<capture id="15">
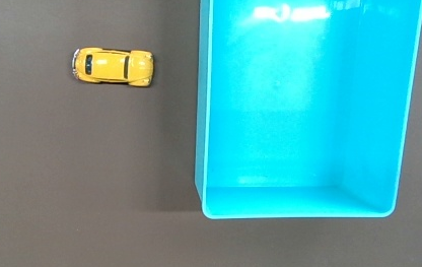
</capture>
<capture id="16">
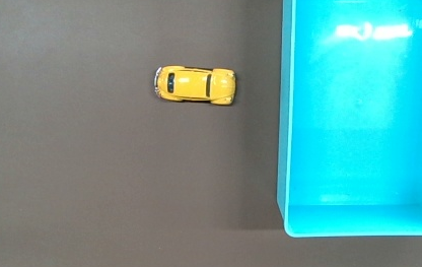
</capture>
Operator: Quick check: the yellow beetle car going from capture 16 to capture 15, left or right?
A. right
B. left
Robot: B. left
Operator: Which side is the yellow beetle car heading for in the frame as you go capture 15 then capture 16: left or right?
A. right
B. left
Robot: A. right
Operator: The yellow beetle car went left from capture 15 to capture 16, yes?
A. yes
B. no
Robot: B. no
